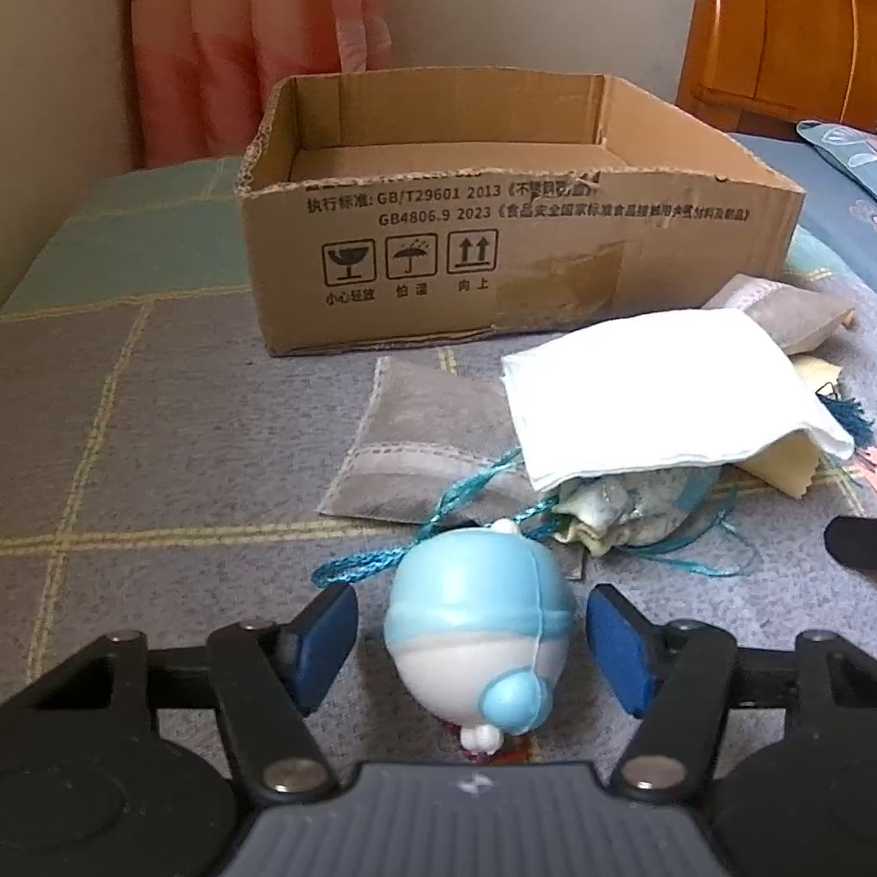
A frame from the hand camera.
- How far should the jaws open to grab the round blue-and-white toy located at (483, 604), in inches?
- 1.8 inches
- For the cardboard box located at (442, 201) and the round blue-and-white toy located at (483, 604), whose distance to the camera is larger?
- the cardboard box
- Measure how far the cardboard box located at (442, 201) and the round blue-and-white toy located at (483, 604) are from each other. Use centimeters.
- 15.2 centimeters
